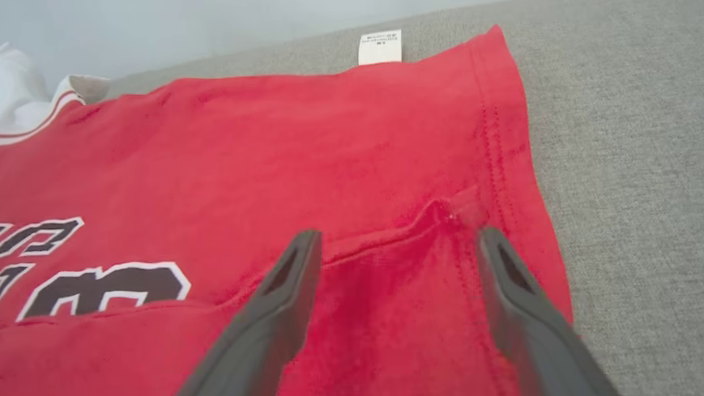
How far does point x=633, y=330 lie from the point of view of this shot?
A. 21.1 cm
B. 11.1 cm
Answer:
B. 11.1 cm
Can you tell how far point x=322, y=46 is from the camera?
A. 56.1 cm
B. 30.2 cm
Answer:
B. 30.2 cm
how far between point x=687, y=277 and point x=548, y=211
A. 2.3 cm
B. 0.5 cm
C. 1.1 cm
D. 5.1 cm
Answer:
D. 5.1 cm
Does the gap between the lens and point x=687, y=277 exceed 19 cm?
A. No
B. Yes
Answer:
A. No
